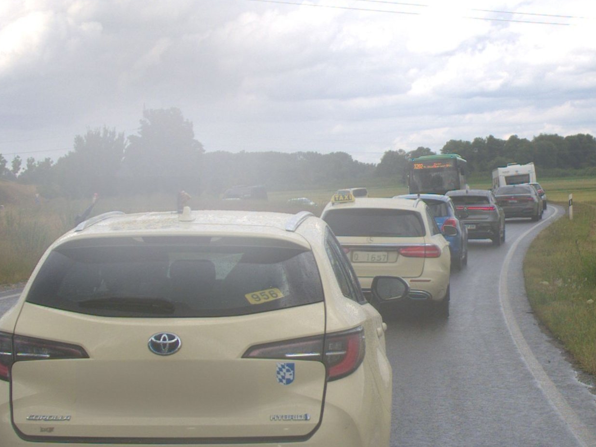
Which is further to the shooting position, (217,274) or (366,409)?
(217,274)

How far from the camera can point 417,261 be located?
19.0 meters

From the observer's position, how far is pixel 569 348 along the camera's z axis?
16.3 m

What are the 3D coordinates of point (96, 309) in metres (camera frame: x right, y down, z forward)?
(-0.77, 0.33, 6.35)

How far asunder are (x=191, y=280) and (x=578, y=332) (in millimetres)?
10370

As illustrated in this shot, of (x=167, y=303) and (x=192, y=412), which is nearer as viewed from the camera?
(x=192, y=412)

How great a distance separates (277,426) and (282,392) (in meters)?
0.12

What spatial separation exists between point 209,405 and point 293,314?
489 mm

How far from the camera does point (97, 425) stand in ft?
20.4

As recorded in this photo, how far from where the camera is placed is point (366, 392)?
6333 millimetres

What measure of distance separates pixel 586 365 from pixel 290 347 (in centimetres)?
886

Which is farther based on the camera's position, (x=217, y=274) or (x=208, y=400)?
(x=217, y=274)

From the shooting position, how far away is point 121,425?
6.23m

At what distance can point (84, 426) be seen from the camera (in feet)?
20.5

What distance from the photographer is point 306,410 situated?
623 centimetres

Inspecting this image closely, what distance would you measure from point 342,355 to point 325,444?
0.34m

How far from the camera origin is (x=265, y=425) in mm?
6191

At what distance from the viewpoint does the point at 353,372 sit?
252 inches

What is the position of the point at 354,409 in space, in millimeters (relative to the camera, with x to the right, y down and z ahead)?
(217, 705, 6270)

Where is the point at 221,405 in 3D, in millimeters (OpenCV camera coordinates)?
(-289, 678, 6195)

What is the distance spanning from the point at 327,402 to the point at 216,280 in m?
0.90
